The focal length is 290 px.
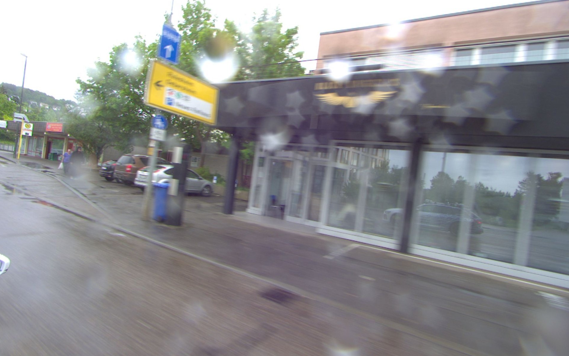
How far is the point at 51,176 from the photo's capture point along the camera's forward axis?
17.9 meters

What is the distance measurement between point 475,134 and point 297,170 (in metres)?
6.10

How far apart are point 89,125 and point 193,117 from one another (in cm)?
2105

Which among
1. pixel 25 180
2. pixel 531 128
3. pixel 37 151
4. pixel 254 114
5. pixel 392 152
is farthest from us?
pixel 37 151

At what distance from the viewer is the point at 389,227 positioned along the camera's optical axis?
27.1 ft

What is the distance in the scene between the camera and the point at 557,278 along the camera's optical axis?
6.39m

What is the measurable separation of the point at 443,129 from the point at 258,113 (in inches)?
231

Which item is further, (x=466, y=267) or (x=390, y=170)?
(x=390, y=170)

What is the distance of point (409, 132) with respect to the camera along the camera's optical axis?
22.6 ft

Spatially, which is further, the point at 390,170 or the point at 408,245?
the point at 390,170

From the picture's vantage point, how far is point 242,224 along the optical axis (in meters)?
9.36

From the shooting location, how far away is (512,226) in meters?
6.99

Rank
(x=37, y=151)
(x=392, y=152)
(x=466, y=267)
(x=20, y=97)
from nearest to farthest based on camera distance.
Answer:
(x=466, y=267) → (x=392, y=152) → (x=20, y=97) → (x=37, y=151)

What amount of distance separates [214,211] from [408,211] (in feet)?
23.8

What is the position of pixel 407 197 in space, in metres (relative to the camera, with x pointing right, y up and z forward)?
(3.32, -0.51, 7.89)

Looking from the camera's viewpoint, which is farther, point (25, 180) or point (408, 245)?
point (25, 180)

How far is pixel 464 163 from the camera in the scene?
24.7ft

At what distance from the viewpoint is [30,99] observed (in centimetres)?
3023

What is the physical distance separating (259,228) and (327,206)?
2.24 m

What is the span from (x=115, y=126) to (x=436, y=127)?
25.1 metres

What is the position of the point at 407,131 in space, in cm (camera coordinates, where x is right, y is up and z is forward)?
(291, 105, 695)

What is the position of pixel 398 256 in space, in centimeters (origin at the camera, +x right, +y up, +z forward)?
(291, -193, 743)

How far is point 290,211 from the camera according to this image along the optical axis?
1122 centimetres
